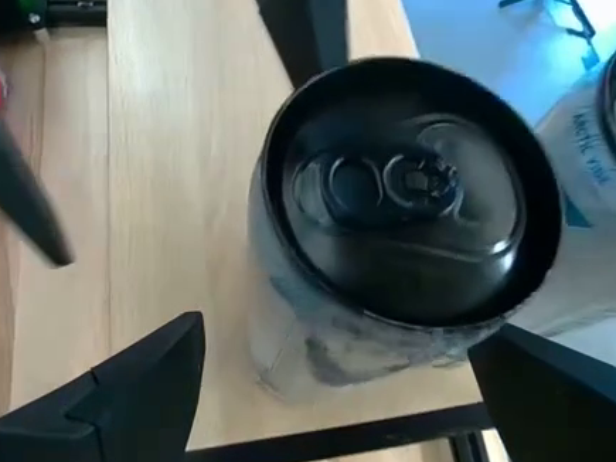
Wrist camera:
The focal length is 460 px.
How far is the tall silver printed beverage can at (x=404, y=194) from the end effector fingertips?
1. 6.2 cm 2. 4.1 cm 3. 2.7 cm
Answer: 2
